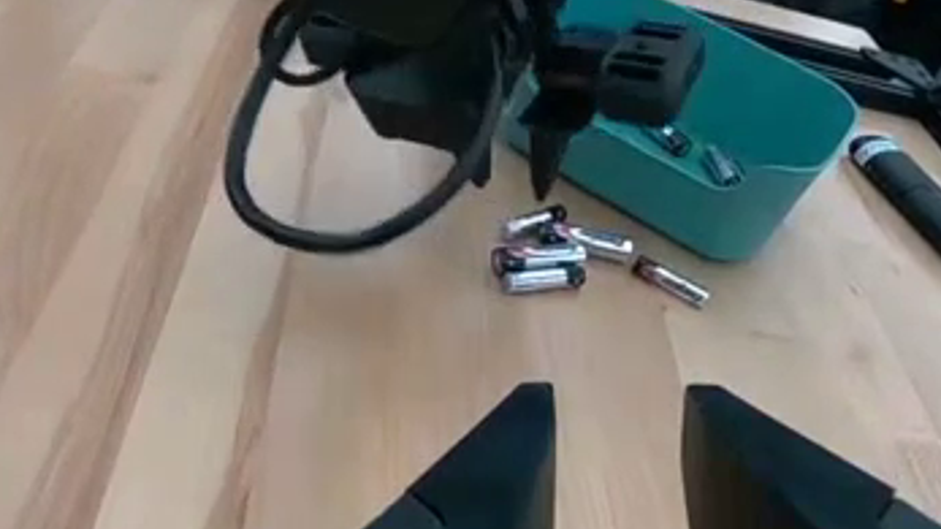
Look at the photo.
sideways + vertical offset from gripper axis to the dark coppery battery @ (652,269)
Right 49 millimetres; down 116 millimetres

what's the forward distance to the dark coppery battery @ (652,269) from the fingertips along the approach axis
About 345 millimetres

